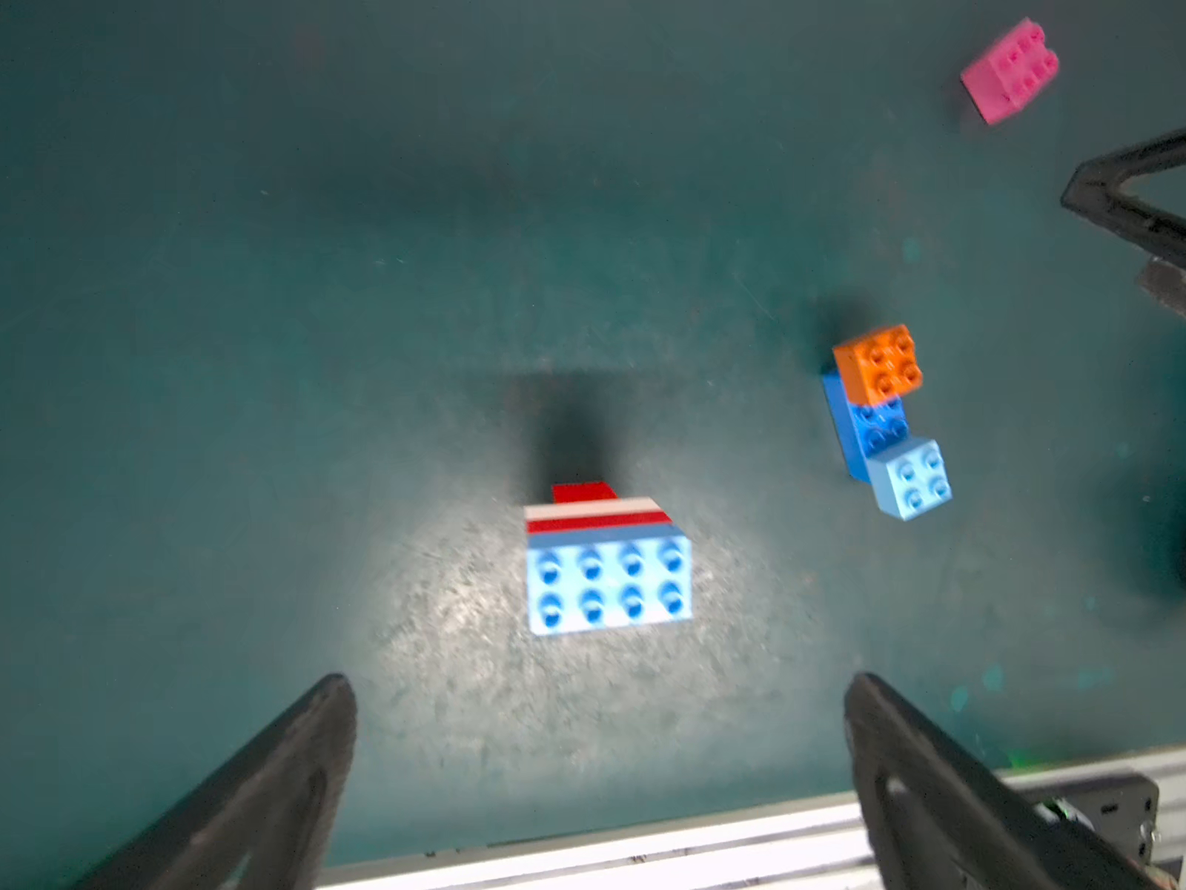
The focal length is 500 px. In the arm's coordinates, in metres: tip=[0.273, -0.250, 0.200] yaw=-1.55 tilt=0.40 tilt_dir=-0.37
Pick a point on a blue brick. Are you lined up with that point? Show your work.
Blue brick: at (611, 576)
Where the gripper would land: (558, 551)
Error right in the picture ≈ 0.020 m
Error up in the picture ≈ -0.009 m
Picture right, in the arm's axes = (cos(yaw), sin(yaw)) = (cos(-1.55), sin(-1.55)) = (0.021, -1.000)
Picture up, in the arm's axes = (-sin(yaw), cos(yaw)) = (1.000, 0.021)
Move = error right × picture right + error up × picture up = 0.020 × (0.021, -1.000) + (-0.009) × (1.000, 0.021) = (-0.009, -0.020) m
New position = tip + move = (0.273, -0.250) + (-0.009, -0.020) = (0.264, -0.270) m
Length of the move = √((-0.009)² + (-0.020)²) = 0.022 m
Lined up (within 0.02 m)? 0.022 ≥ 0.02, so no
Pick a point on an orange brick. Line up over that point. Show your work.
Orange brick: at (878, 366)
Where the gripper would land: (558, 551)
Error right in the picture ≈ 0.170 m
Error up in the picture ≈ 0.066 m
Picture right, in the arm's axes = (cos(yaw), sin(yaw)) = (cos(-1.55), sin(-1.55)) = (0.021, -1.000)
Picture up, in the arm's axes = (-sin(yaw), cos(yaw)) = (1.000, 0.021)
Move = error right × picture right + error up × picture up = 0.170 × (0.021, -1.000) + 0.066 × (1.000, 0.021) = (0.070, -0.169) m
New position = tip + move = (0.273, -0.250) + (0.070, -0.169) = (0.343, -0.419) m
Length of the move = √(0.070² + (-0.169)²) = 0.183 m
Lined up before the move (within 0.02 m)? 0.183 ≥ 0.02, so no
